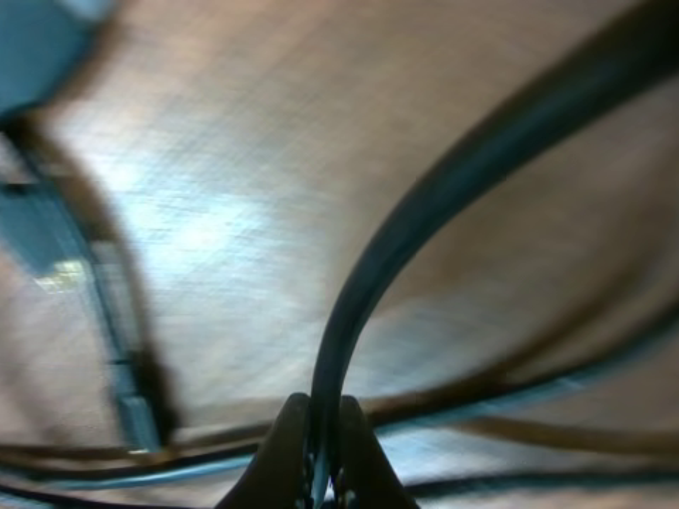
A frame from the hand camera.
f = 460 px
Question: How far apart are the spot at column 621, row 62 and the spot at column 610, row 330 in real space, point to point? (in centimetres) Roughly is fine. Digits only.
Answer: 6

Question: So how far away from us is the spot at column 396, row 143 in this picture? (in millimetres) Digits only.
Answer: 102

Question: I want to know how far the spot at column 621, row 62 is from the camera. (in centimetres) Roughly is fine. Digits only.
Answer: 9

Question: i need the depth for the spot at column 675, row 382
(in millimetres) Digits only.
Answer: 108

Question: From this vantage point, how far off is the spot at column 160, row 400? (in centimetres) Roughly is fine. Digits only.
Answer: 13

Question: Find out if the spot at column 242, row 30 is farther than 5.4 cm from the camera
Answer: yes

